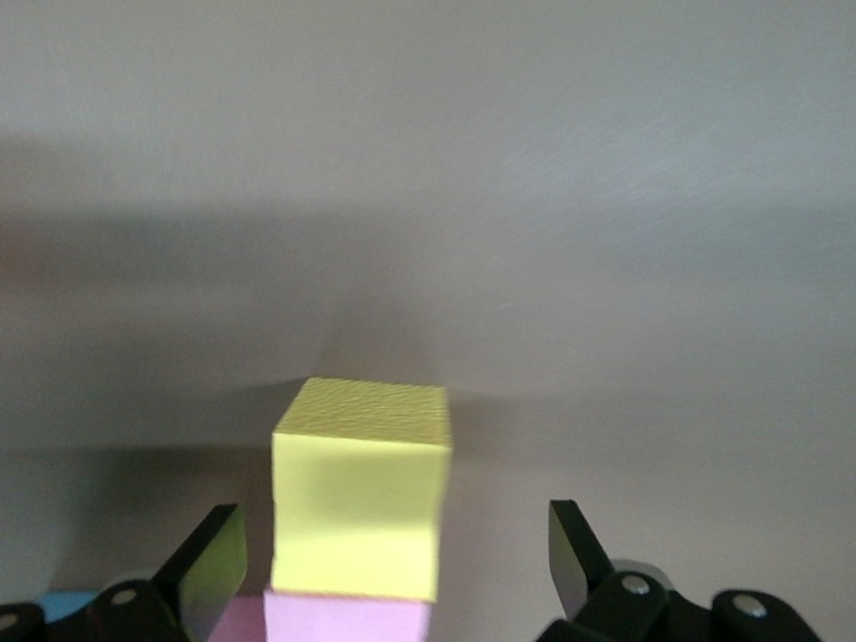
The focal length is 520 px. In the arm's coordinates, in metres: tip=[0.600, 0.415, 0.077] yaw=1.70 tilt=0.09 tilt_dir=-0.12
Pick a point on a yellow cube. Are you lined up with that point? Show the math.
Yellow cube: pixel (360, 487)
Where the gripper would land: (400, 485)
Offset right in the picture ≈ -0.014 m
Offset up in the picture ≈ 0.000 m
Picture right, in the arm's axes = (cos(yaw), sin(yaw)) = (cos(1.70), sin(1.70)) = (-0.129, 0.992)
Picture up, in the arm's axes = (-sin(yaw), cos(yaw)) = (-0.992, -0.129)
Move = offset right · picture right + offset up · picture up = -0.014 · (-0.129, 0.992) + 0.000 · (-0.992, -0.129) = (0.002, -0.014) m
Target = tip + move = (0.600, 0.415) + (0.002, -0.014) = (0.602, 0.401) m
Distance to move = √(0.002² + (-0.014)²) = 0.014 m
Lined up (within 0.02 m)? 0.014 < 0.02, so yes
